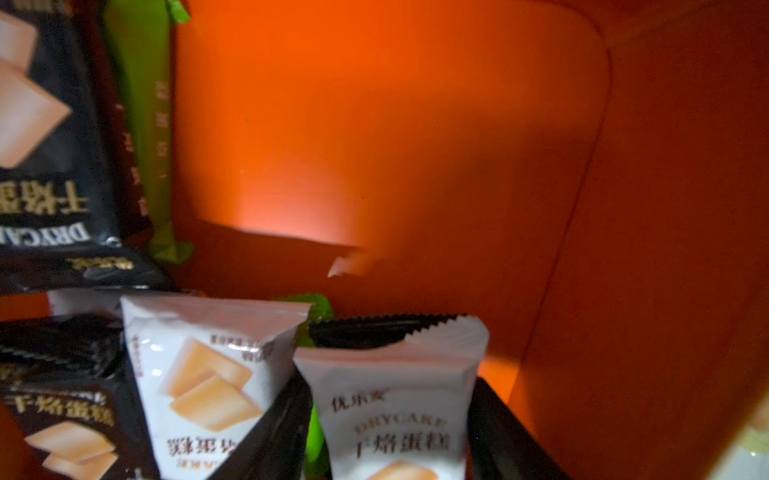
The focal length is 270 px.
Please find the distance between the white packet seen at [391, 395] and the gripper's fingertips. Give it in inches. Leave out the unit. Answer: 1.0
What's the horizontal offset of the black packet seen at [68, 385] from the tool tip in this view in inches? Leave out the unit. Count right as positive. Answer: -3.7
Tell me how far into the scene the black packet seen at [68, 385] sits, measured from the camera. Give it in inches. Leave out the unit. Answer: 3.1
The black packet seen at [68, 385] relative to the end effector axis, up/down, as seen from the wrist camera in inches? Leave out the unit. Positive means up. Answer: +0.6
